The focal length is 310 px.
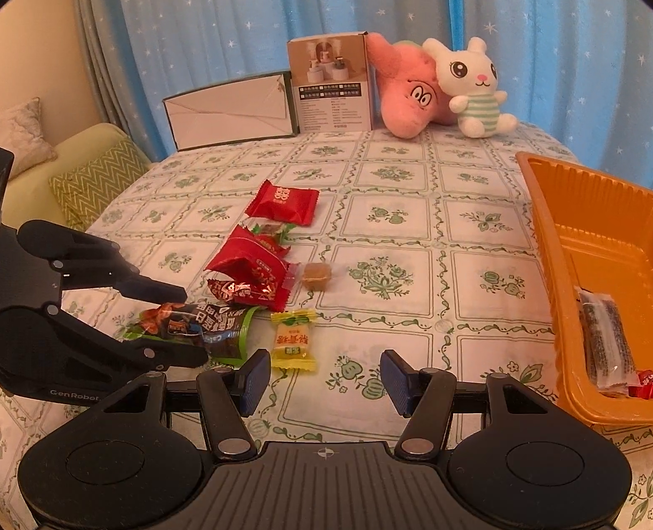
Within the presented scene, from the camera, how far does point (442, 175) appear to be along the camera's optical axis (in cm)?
35.4

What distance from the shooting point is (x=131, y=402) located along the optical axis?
0.225 feet

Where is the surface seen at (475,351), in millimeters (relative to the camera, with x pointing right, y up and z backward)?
(95, -54, -177)

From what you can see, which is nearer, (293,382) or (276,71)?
(293,382)

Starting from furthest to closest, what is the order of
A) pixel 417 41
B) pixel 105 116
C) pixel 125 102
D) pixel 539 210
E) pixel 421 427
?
pixel 105 116, pixel 125 102, pixel 417 41, pixel 539 210, pixel 421 427

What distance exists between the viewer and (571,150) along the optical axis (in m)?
0.572

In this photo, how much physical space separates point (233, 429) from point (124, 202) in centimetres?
50.6

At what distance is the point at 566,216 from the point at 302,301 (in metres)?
0.281

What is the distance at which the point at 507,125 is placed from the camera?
1.395 feet

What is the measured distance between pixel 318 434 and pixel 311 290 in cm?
11.2

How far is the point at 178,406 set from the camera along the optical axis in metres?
0.078

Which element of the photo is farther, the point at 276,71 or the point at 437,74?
the point at 276,71

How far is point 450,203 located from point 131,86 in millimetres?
1423

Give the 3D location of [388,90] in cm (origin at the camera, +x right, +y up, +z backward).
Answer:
(10.7, 29.9, -47.0)

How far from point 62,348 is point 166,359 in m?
0.067

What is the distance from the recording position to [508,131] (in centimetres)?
43.2

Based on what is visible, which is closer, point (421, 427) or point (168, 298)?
point (421, 427)

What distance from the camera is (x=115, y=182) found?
3.216ft

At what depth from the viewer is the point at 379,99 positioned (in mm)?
505

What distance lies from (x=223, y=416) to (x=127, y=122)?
5.177 ft

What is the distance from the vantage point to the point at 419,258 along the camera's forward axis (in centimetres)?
25.0

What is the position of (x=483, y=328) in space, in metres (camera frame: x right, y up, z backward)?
(0.106, -0.041, -0.190)

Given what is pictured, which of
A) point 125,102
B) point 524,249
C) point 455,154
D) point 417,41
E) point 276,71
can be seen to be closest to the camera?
point 524,249
